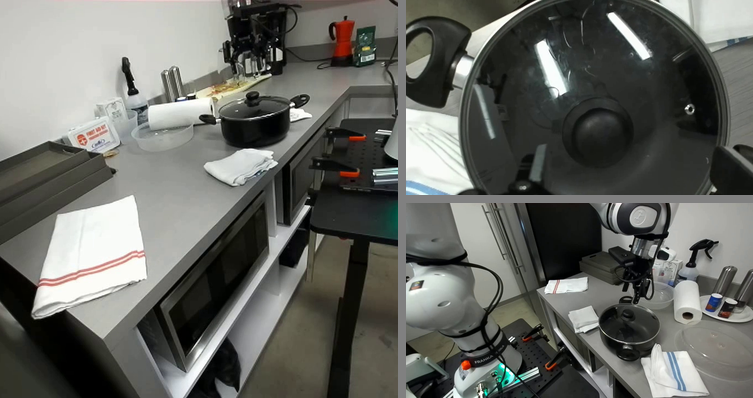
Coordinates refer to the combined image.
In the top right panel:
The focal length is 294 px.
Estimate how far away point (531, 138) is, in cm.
26.6
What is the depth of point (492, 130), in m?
0.27
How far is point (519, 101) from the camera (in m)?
0.27
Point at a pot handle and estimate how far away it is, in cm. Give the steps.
Position in the image: (458, 46)
Edge pixels: (413, 100), (446, 17)
Size in the image = sqrt((446 - 413)^2 + (100 - 17)^2) = 89 px
Physical size ≈ 7.9 cm
Depth = focal length * physical size / size in the image = 294 * 7.9 / 89 = 26.1 cm
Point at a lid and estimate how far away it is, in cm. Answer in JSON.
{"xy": [654, 82], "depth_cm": 26.6}
